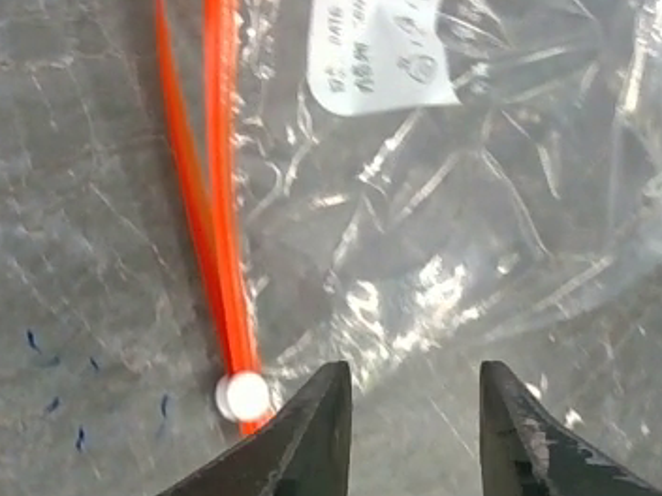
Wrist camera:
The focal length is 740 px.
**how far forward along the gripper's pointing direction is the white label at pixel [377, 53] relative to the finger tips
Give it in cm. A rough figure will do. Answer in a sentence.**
Only counting the approach direction, the white label is forward of the fingertip plane by 15 cm.

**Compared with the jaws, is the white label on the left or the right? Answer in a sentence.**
In this image, the white label sits on the gripper's left.

